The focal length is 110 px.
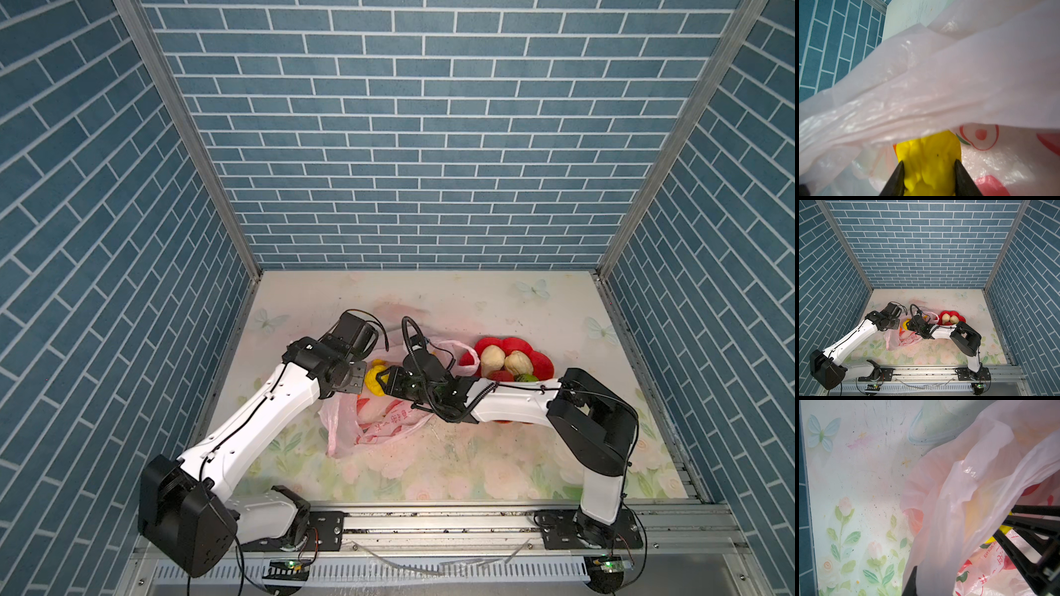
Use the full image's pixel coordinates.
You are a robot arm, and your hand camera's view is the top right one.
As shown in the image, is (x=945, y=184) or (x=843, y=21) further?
(x=843, y=21)

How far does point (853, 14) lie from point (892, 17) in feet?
0.567

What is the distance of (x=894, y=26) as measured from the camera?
1.351ft

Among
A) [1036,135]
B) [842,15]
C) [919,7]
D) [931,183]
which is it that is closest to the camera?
[931,183]

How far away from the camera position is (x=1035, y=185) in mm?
103

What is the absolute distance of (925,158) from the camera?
0.081 metres

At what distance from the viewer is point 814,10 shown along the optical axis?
1.263ft

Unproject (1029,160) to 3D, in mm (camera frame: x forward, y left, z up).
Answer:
(109, -100, -58)

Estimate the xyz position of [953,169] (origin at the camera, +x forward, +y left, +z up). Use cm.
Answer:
(8.3, -1.8, -5.1)

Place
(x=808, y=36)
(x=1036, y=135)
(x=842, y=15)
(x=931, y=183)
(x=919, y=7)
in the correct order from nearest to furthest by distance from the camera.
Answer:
(x=931, y=183) < (x=1036, y=135) < (x=919, y=7) < (x=808, y=36) < (x=842, y=15)

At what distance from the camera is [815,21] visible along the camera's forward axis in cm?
38.6

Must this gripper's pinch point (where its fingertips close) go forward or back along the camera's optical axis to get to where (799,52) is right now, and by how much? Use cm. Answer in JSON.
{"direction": "forward", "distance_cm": 26.6}

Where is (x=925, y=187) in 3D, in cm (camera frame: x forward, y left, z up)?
(7.4, 0.3, -5.8)

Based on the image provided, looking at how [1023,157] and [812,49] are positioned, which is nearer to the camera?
[1023,157]

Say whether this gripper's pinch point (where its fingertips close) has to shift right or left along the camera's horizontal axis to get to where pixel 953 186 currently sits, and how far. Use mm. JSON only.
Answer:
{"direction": "right", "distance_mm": 20}

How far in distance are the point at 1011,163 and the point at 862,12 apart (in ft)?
2.163

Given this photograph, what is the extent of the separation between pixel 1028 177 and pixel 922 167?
4.37 inches

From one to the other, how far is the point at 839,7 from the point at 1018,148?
0.657m

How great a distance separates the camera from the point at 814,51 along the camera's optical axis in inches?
15.05

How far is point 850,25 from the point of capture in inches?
17.68

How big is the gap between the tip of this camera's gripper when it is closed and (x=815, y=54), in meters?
0.528

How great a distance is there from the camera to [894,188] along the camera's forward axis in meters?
0.062

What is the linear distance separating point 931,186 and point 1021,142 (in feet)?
0.346

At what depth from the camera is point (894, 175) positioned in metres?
0.073

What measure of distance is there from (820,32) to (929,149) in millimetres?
557

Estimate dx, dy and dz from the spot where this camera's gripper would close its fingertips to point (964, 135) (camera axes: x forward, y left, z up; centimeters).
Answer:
(6.6, -5.3, 0.4)
